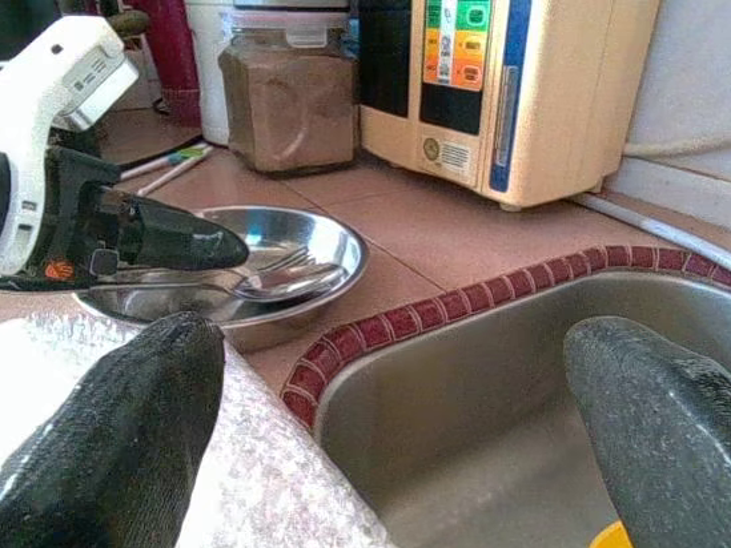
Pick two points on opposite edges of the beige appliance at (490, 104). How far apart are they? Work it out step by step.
True span ≈ 23.9 cm
Edges: (362, 104), (633, 104)
Span in pixels = 633 − 362 = 271 px
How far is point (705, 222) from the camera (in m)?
0.43
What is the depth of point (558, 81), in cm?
36.3
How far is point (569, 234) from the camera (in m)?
0.41
